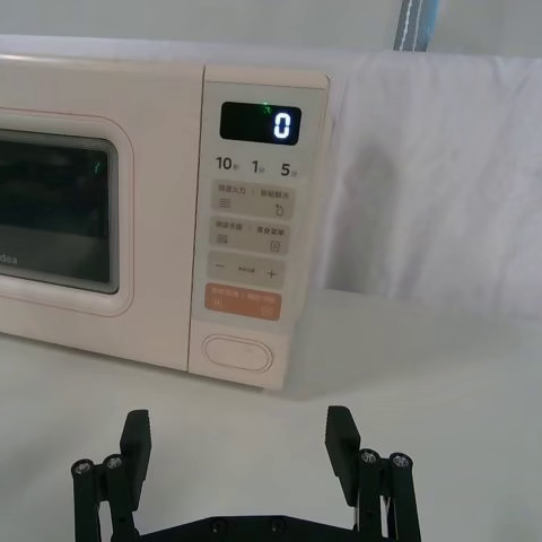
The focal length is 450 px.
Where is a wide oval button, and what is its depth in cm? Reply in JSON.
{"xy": [238, 351], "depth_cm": 36.0}
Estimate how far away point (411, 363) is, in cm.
44.7
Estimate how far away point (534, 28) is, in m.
0.604
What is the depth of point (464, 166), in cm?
58.8
